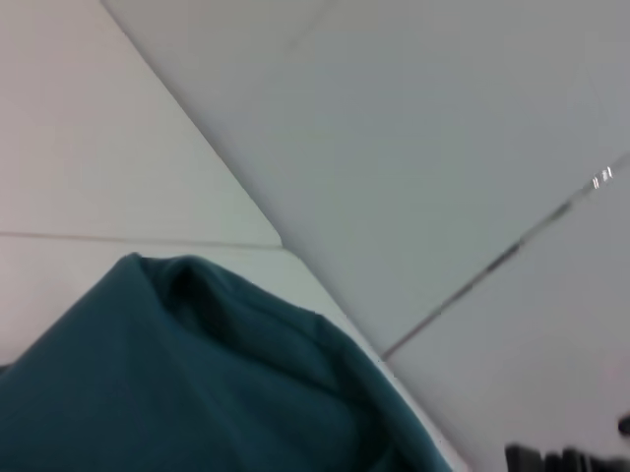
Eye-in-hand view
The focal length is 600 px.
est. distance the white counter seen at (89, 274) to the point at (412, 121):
0.399 metres
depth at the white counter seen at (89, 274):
0.413 metres
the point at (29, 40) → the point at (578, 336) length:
0.620 metres
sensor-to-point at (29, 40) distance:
0.606 metres
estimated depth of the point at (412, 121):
0.667 metres
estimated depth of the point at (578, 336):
0.596 metres
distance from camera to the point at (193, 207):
0.611 metres
